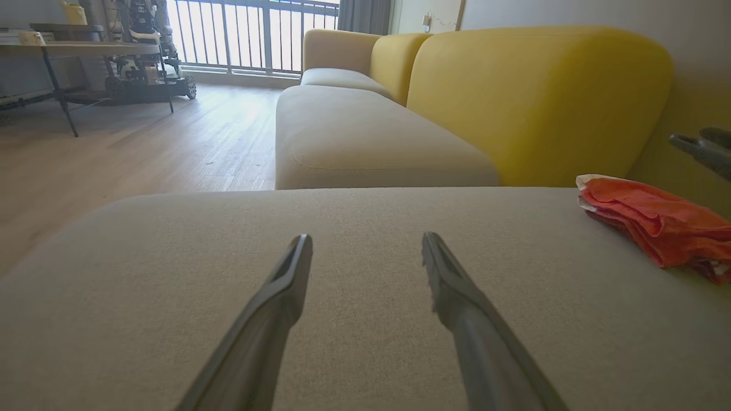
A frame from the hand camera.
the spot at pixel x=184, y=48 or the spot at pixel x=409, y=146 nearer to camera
The spot at pixel x=409, y=146.
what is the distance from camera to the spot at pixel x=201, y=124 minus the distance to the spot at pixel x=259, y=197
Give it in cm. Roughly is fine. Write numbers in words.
One hundred fifty-two centimetres.
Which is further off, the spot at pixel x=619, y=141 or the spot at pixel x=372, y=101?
The spot at pixel x=372, y=101.
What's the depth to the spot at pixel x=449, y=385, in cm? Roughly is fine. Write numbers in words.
Eighteen centimetres.
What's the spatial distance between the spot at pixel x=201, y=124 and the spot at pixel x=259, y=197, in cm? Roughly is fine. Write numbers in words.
One hundred ninety-two centimetres.
